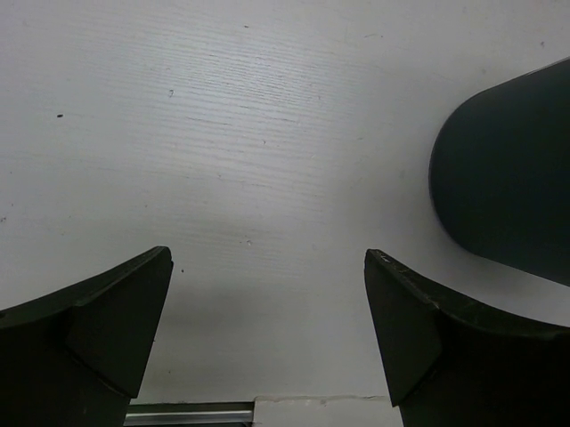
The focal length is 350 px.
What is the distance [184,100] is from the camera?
252mm

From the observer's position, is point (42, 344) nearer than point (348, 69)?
Yes

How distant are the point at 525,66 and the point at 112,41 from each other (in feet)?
1.15

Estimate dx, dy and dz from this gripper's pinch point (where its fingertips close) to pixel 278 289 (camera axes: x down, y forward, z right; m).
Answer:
(0.042, 0.133, 0.005)

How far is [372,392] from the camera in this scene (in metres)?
0.31

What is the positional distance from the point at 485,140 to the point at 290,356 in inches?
8.72

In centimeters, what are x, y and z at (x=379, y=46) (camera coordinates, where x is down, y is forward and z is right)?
(-13.9, 28.2, 8.3)

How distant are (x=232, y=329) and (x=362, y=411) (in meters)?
0.14

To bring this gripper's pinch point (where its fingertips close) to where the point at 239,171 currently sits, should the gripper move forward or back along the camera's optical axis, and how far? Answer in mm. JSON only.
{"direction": "forward", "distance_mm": 117}

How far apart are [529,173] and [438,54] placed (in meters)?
0.15

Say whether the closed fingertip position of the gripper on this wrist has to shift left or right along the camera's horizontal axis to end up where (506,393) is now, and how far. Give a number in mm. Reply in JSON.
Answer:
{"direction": "right", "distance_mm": 45}

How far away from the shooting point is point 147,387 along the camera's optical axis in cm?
26.7

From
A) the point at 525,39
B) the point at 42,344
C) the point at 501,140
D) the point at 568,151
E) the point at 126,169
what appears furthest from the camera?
the point at 525,39

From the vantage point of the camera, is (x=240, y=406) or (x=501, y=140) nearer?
(x=501, y=140)

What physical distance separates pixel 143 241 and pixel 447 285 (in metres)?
0.27

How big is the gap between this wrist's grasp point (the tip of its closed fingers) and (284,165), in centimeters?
13.7

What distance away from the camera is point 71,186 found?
0.24 m

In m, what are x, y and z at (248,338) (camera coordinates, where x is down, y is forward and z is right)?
(0.098, 0.281, -0.024)

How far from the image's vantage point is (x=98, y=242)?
249 millimetres

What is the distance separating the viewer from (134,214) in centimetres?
25.2

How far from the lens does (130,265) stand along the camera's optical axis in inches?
4.71

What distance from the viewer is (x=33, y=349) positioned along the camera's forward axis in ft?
0.23

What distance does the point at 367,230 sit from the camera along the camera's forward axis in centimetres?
29.5

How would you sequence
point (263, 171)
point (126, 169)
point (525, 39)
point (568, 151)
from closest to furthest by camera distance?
1. point (568, 151)
2. point (126, 169)
3. point (263, 171)
4. point (525, 39)

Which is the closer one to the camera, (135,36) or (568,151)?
(568,151)

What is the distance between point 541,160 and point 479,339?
17.9 centimetres

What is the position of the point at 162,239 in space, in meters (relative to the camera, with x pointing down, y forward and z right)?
(0.017, 0.258, -0.086)
